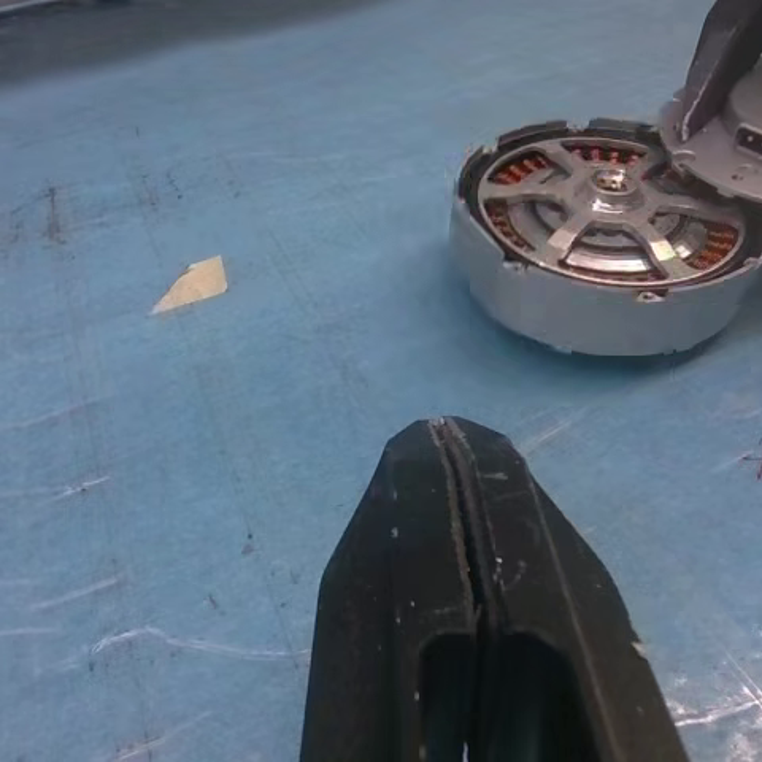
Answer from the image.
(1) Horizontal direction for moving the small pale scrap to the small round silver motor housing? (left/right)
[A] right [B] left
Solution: A
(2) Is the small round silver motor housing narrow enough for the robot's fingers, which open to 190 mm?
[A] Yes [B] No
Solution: A
